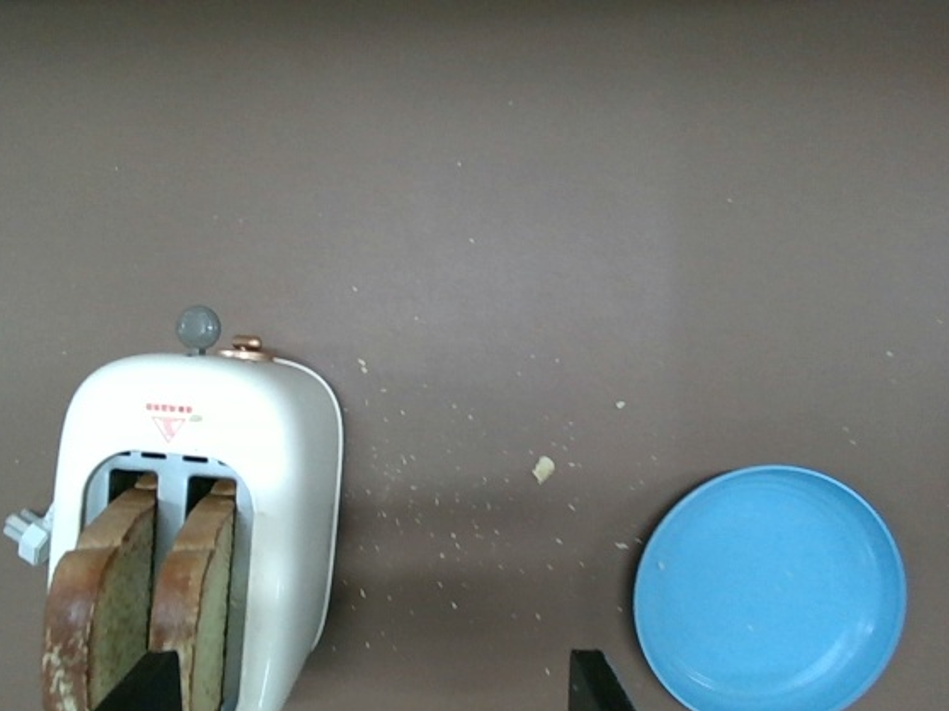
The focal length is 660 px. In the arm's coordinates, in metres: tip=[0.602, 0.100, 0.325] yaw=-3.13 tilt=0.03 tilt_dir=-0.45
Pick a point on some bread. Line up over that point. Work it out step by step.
Bread: pixel (187, 625)
Spot straight below the gripper: (417, 464)
Error right in the picture ≈ -0.087 m
Error up in the picture ≈ -0.030 m
Picture right, in the arm's axes = (cos(yaw), sin(yaw)) = (cos(-3.13), sin(-3.13)) = (-1.000, -0.012)
Picture up, in the arm's axes = (-sin(yaw), cos(yaw)) = (0.012, -1.000)
Move = error right × picture right + error up × picture up = -0.087 × (-1.000, -0.012) + (-0.030) × (0.012, -1.000) = (0.087, 0.031) m
New position = tip + move = (0.602, 0.100) + (0.087, 0.031) = (0.689, 0.131) m
Length of the move = √(0.087² + 0.031²) = 0.092 m
Lined up before moving (within 0.02 m)? 0.092 ≥ 0.02, so no
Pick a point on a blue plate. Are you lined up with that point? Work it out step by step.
Blue plate: pixel (771, 582)
Spot straight below the gripper: (417, 464)
Error right in the picture ≈ 0.268 m
Error up in the picture ≈ -0.094 m
Picture right, in the arm's axes = (cos(yaw), sin(yaw)) = (cos(-3.13), sin(-3.13)) = (-1.000, -0.012)
Picture up, in the arm's axes = (-sin(yaw), cos(yaw)) = (0.012, -1.000)
Move = error right × picture right + error up × picture up = 0.268 × (-1.000, -0.012) + (-0.094) × (0.012, -1.000) = (-0.269, 0.091) m
New position = tip + move = (0.602, 0.100) + (-0.269, 0.091) = (0.333, 0.191) m
Length of the move = √((-0.269)² + 0.091²) = 0.284 m
Lined up (within 0.02 m)? 0.284 ≥ 0.02, so no
